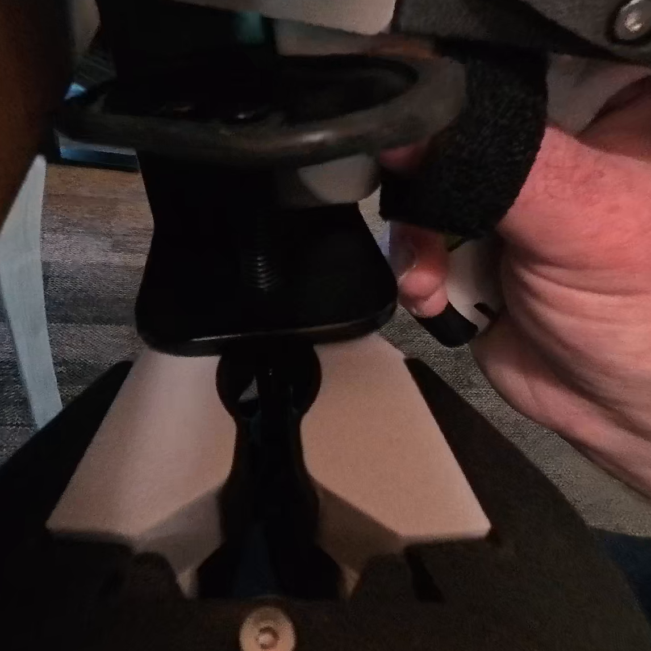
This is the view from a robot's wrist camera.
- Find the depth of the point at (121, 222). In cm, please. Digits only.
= 119.2
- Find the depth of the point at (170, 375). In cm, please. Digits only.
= 8.8
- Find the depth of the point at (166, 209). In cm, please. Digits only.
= 10.9
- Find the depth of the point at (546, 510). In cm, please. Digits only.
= 7.1
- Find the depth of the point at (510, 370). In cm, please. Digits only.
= 16.2
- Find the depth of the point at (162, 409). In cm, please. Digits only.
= 8.0
